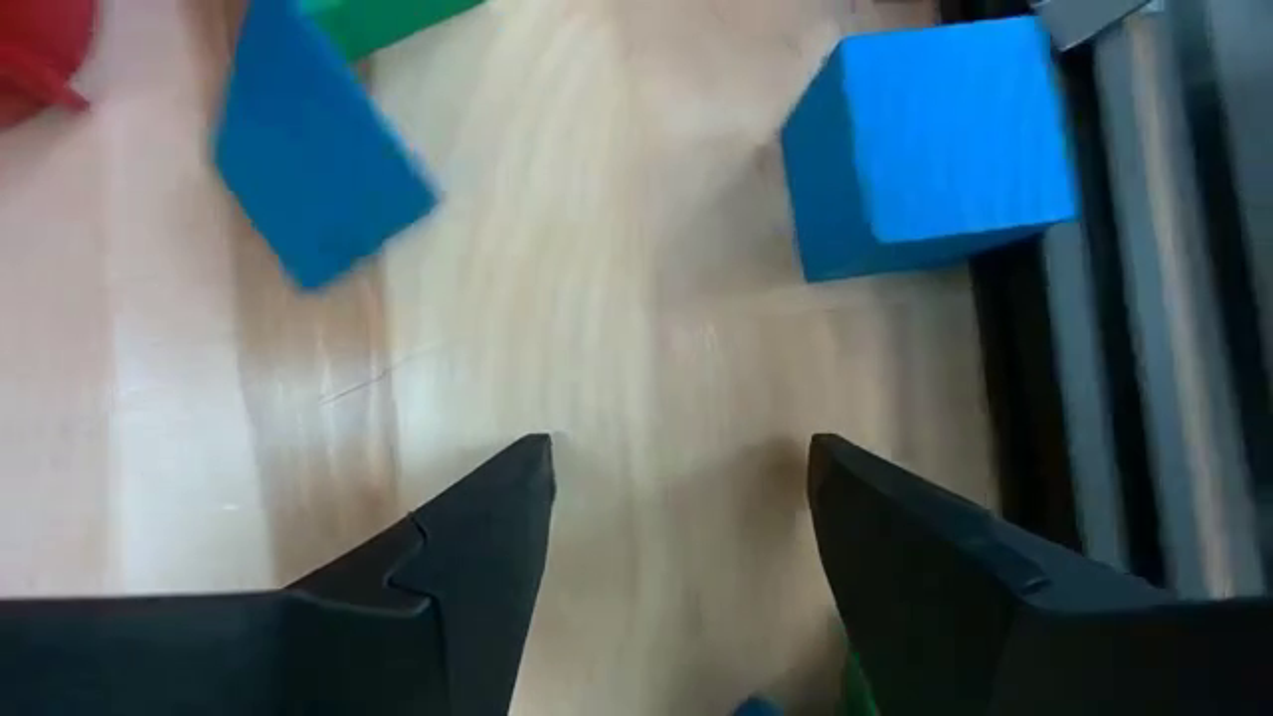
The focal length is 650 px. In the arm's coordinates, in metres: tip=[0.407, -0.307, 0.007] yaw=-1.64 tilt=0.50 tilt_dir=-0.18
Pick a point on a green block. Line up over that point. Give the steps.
Green block: at (372, 30)
Going straight down, the gripper lands at: (693, 468)
Error right in the picture ~ -0.056 m
Error up in the picture ~ 0.075 m
Picture right, in the arm's axes = (cos(yaw), sin(yaw)) = (cos(-1.64), sin(-1.64)) = (-0.069, -0.998)
Picture up, in the arm's axes = (-sin(yaw), cos(yaw)) = (0.998, -0.069)
Move = error right * picture right + error up * picture up = -0.056 * (-0.069, -0.998) + 0.075 * (0.998, -0.069) = (0.079, 0.051) m
Target = tip + move = (0.407, -0.307) + (0.079, 0.051) = (0.486, -0.256) m
Length of the move = sqrt(0.079**2 + 0.051**2) = 0.094 m
Already lined up (within 0.02 m)? 0.094 >= 0.02, so no
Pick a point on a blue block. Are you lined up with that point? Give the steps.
Blue block: at (925, 152)
Going straight down, the gripper lands at: (693, 468)
Error right in the picture ~ 0.027 m
Error up in the picture ~ 0.045 m
Picture right, in the arm's axes = (cos(yaw), sin(yaw)) = (cos(-1.64), sin(-1.64)) = (-0.069, -0.998)
Picture up, in the arm's axes = (-sin(yaw), cos(yaw)) = (0.998, -0.069)
Move = error right * picture right + error up * picture up = 0.027 * (-0.069, -0.998) + 0.045 * (0.998, -0.069) = (0.043, -0.030) m
Target = tip + move = (0.407, -0.307) + (0.043, -0.030) = (0.450, -0.337) m
Length of the move = sqrt(0.043**2 + (-0.030)**2) = 0.052 m
Lined up (within 0.02 m)? 0.052 >= 0.02, so no
